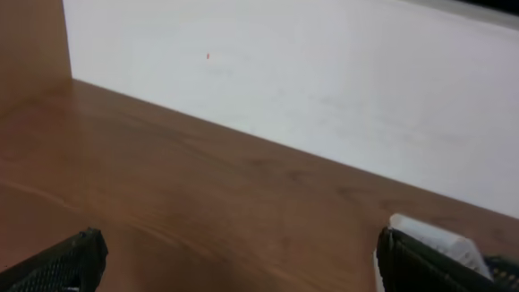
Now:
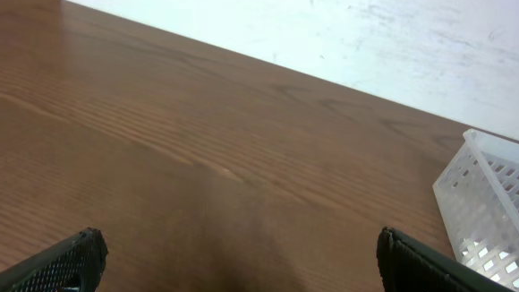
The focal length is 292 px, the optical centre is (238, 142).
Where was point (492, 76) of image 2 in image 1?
[429, 151]
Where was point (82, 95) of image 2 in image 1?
[93, 184]
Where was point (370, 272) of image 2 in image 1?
out of view
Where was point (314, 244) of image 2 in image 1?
out of view
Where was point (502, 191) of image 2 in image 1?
hidden
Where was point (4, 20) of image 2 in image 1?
[27, 108]
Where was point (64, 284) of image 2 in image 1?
on the gripper
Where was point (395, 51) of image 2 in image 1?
[350, 130]
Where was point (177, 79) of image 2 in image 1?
[169, 160]
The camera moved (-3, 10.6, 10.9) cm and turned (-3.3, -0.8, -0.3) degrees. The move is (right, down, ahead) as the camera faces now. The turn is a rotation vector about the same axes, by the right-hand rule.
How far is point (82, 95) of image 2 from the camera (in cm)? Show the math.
Match in image 1: (93, 184)
Lens distortion: small
Corrected for the turn = (93, 184) rotated by (3.3, 0.8, 0.3) degrees = (99, 166)
Parallax in y = 166 - 95 = 71 px
Pixels from centre = 166 - 142 = 24 px
Depth = (focal length × move down - pixels from centre × move ahead) / parallax = (292 × 10.6 - 24 × 10.9) / 71 = (3095.2 - 261.6) / 71 = 2833.6 / 71 = 39.9 cm
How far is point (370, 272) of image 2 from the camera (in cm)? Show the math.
Match in image 1: out of view, so can't triangulate
Estimated depth ≈ 27.6 cm
